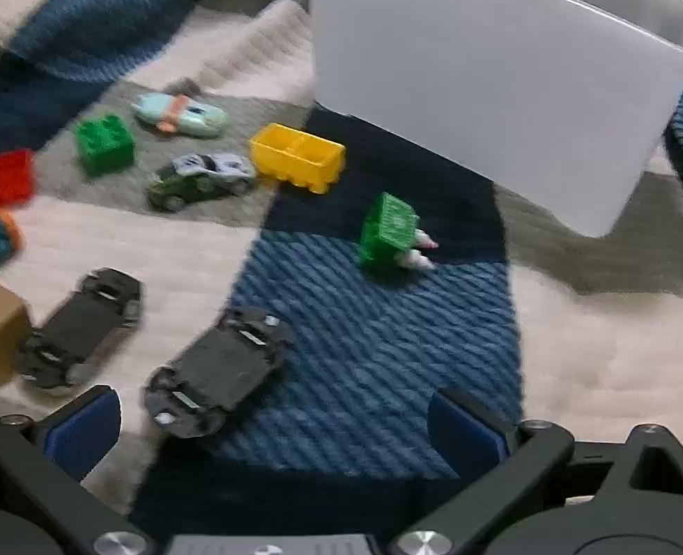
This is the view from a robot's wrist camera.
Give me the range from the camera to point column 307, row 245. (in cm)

26.7

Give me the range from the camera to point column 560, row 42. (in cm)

23.7

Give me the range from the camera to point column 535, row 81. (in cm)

26.5

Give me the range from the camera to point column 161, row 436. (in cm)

17.9

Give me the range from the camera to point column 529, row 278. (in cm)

26.8

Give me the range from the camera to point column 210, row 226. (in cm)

27.1

